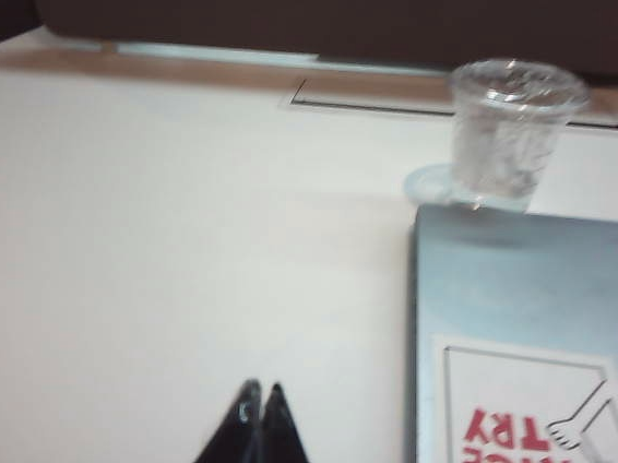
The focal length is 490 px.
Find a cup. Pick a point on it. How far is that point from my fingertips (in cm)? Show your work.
Where the fingertips would meet: at (264, 401), depth ~ 9.5 cm
Cup: at (513, 105), depth ~ 31.9 cm
Ahead = object depth - fingertip depth = 31.9 - 9.5 = 22.4 cm
Right of the fingertips ~ 13.8 cm
Down from the fingertips ~ -10.0 cm
Straight-line distance = sqrt(ahead**2 + right**2 + down**2) = sqrt(22.4**2 + 13.8**2 + (-10.0)**2) = 28.1 cm
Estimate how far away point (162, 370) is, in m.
0.269
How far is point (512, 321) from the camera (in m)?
0.277
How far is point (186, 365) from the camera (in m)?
0.272
